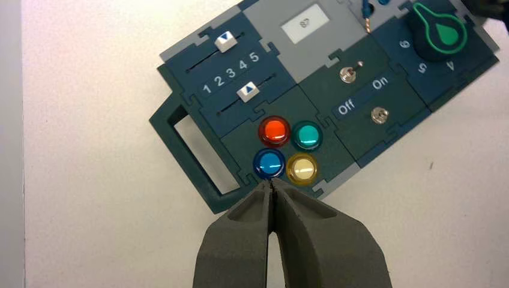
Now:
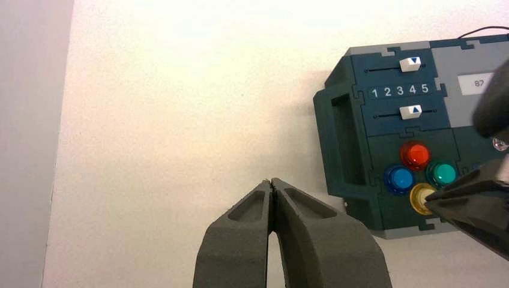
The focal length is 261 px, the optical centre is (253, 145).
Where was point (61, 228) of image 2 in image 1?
[38, 221]
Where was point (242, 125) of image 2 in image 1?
hidden
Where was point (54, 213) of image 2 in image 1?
[28, 207]
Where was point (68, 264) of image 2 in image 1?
[50, 257]
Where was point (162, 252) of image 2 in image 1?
[145, 238]
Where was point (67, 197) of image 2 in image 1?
[40, 189]
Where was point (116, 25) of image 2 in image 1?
out of view
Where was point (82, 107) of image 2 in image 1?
[46, 93]
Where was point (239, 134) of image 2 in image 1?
hidden
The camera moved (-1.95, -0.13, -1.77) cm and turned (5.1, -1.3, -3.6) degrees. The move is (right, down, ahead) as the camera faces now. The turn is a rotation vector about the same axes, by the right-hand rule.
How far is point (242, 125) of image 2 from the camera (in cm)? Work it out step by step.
Same point in image 1: hidden, so can't triangulate
Estimated depth ≈ 38.5 cm
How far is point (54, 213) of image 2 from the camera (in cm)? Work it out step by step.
Same point in image 1: (28, 207)
Lens distortion: small
With the camera's turn undone = (28, 207) rotated by (-5.1, 1.3, 3.6) degrees = (29, 216)
Shift in x = 29 − 54 = -25 px
Pixels from centre = 29 − 253 = -224 px
Depth = (focal length × move right − pixels from centre × move ahead) ÷ shift = (261 × (-1.95) − (-224) × (-1.77)) ÷ (-25) = (-508.95 − 396.48) ÷ (-25) = -905.43 ÷ (-25) = 36.2 cm
